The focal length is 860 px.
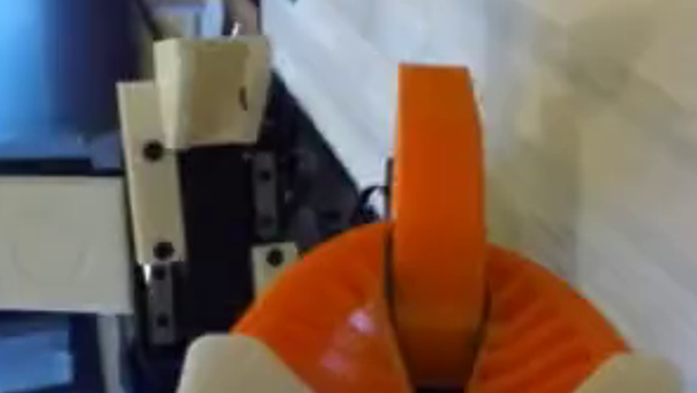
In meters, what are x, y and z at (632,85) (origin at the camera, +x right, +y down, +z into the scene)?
(0.116, -0.045, 0.344)

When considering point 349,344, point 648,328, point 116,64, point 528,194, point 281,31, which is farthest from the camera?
point 116,64

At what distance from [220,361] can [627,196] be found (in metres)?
0.247

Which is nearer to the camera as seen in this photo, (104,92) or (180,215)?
(180,215)

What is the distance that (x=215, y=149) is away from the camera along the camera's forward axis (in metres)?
0.365

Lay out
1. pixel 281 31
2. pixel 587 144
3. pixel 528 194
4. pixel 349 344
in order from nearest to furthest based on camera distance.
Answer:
1. pixel 349 344
2. pixel 587 144
3. pixel 528 194
4. pixel 281 31

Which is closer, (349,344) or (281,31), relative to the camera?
(349,344)

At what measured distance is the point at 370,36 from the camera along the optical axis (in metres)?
0.652

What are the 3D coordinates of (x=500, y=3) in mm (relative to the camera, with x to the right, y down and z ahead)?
(80, -101, 448)

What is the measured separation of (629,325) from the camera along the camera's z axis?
1.197ft

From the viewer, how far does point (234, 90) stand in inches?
14.00

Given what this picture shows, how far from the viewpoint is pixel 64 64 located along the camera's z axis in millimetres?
1946

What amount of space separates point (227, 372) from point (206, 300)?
21.4 centimetres

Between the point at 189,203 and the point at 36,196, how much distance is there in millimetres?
76

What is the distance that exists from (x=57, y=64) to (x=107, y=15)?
0.168 m

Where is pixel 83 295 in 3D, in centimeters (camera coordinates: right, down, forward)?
(-11.2, 4.2, 37.7)

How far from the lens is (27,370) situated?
407.3 cm

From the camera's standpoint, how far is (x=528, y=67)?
425 mm

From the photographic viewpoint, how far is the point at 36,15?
1.813 meters

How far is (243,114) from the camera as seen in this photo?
36.1 centimetres

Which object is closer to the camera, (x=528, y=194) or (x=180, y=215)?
(x=180, y=215)

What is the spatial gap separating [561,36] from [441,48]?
14.1 centimetres
